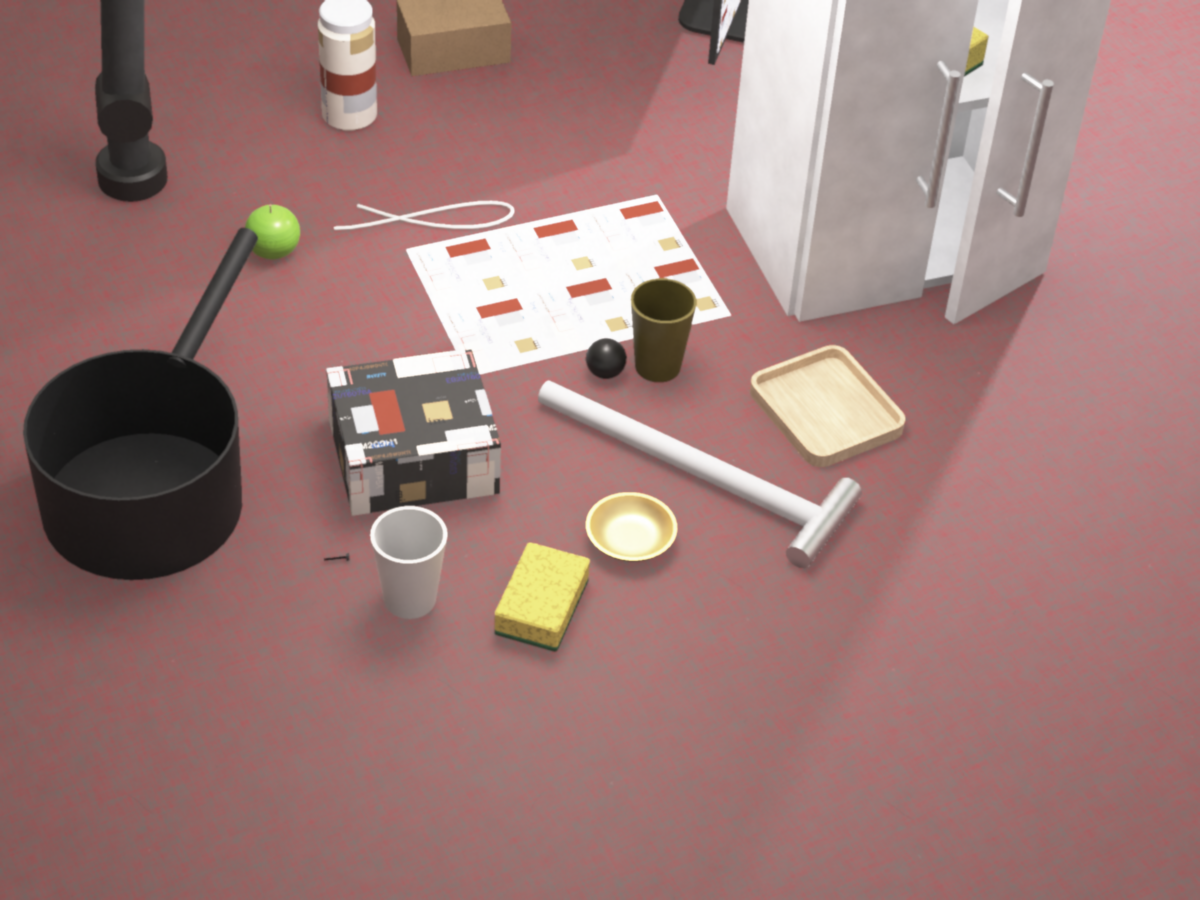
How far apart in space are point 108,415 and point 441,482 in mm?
340

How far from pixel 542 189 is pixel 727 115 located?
26.0 cm

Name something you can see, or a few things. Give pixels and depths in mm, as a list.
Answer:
- cup [409, 559]: 2262 mm
- sponge [541, 597]: 2233 mm

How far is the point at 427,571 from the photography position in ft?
7.206

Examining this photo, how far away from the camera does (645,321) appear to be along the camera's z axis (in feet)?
7.935

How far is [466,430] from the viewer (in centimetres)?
232.3

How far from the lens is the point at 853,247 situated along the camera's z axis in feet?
8.212

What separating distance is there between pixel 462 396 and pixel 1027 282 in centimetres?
67.4

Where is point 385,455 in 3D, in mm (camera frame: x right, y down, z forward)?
(-206, 5, 2295)

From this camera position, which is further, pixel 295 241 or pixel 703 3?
pixel 703 3

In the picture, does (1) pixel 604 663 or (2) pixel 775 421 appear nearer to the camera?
(1) pixel 604 663

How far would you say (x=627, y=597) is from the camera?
7.480ft

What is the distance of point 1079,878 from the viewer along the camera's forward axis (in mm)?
2080

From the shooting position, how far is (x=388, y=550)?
7.357 feet

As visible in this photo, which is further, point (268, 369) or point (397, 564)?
point (268, 369)

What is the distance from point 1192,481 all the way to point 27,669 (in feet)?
3.811

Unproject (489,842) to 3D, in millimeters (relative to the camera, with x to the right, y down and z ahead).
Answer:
(-96, 341, 2078)

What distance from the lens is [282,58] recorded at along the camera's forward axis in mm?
2841
